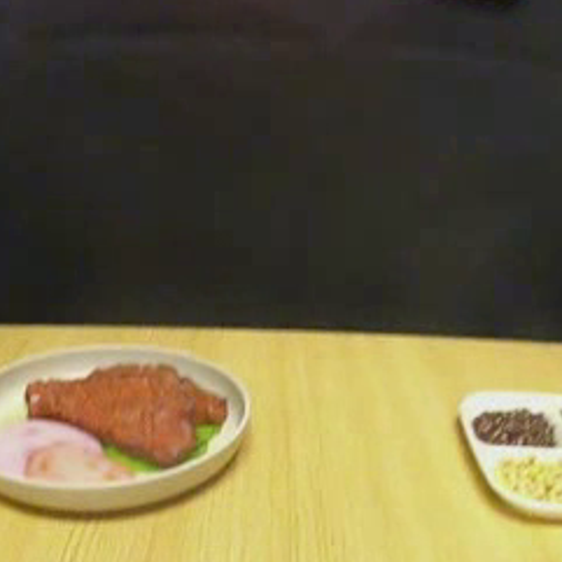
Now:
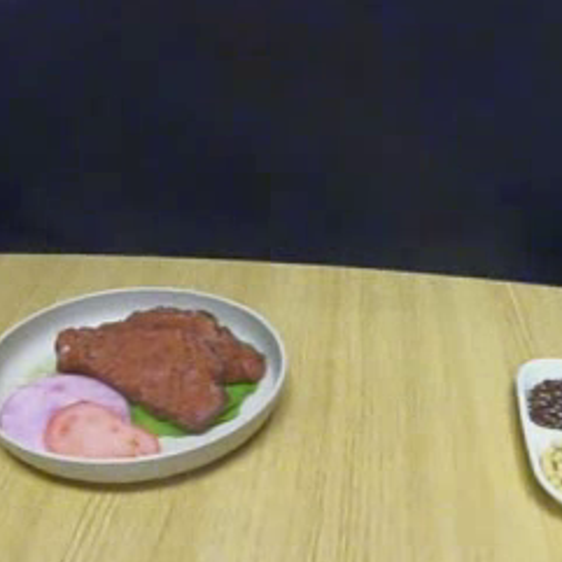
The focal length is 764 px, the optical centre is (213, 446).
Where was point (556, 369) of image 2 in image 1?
[493, 401]
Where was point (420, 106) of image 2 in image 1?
[348, 176]
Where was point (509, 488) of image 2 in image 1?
[467, 498]
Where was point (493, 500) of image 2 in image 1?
[453, 509]
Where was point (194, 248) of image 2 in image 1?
[143, 318]
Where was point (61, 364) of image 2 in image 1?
[33, 412]
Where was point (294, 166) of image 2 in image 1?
[232, 237]
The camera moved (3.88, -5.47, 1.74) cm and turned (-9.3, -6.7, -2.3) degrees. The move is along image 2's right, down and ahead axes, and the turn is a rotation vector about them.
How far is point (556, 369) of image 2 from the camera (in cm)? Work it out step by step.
In image 1: (493, 401)
Lens distortion: too large to triangulate
Depth ≈ 49.4 cm
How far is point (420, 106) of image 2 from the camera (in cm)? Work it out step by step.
In image 1: (348, 176)
Lens distortion: too large to triangulate
Depth ≈ 59.6 cm
